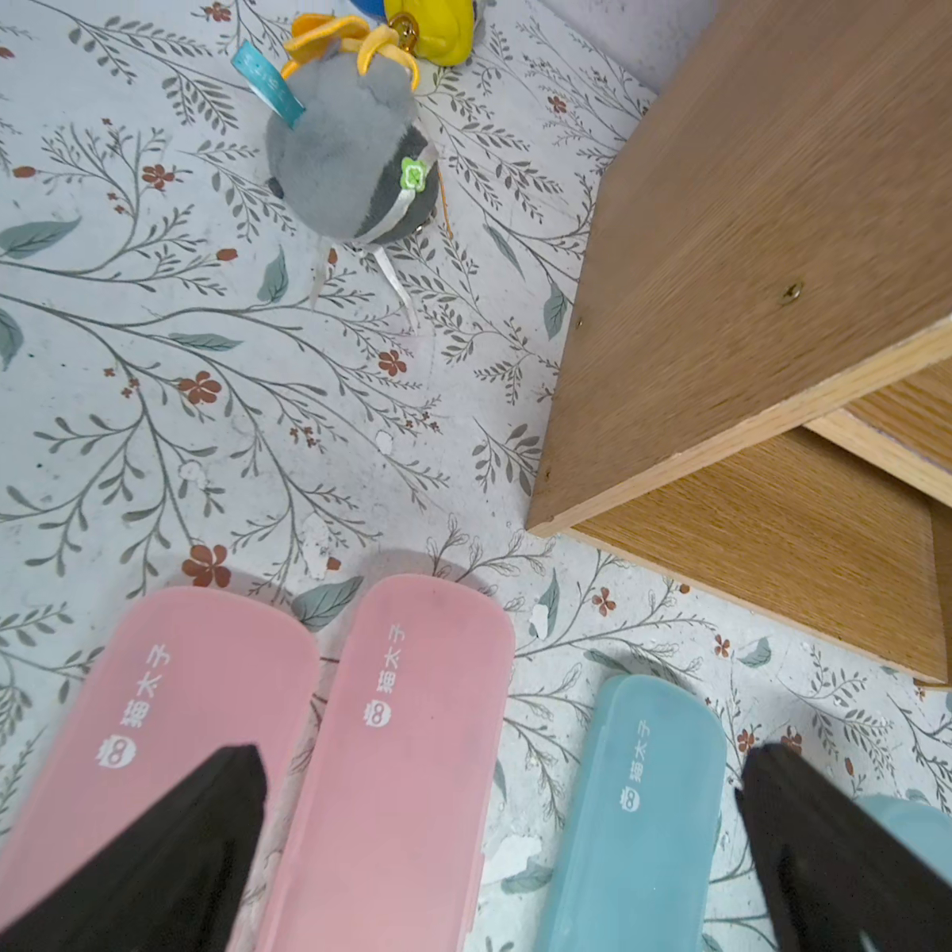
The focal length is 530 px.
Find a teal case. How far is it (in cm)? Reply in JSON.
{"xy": [641, 838], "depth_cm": 24.7}
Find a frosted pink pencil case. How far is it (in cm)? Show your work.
Position in the image: (376, 880)
Opposite edges: (313, 756), (489, 801)
Size in the image = √((489 − 313)² + (801 − 756)²) = 182 px
True size ≈ 7.3 cm
Distance = focal length × true size ÷ size in the image = 530 × 7.3 ÷ 182 = 21.3 cm
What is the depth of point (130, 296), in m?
0.238
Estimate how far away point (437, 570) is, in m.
0.258
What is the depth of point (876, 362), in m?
0.121
